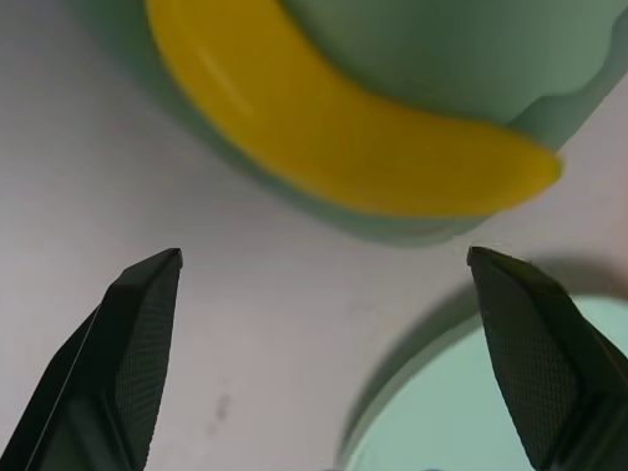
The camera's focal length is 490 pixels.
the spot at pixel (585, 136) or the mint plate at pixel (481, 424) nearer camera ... the spot at pixel (585, 136)
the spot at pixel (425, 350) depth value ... 0.236 m
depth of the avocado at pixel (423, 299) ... not in the image
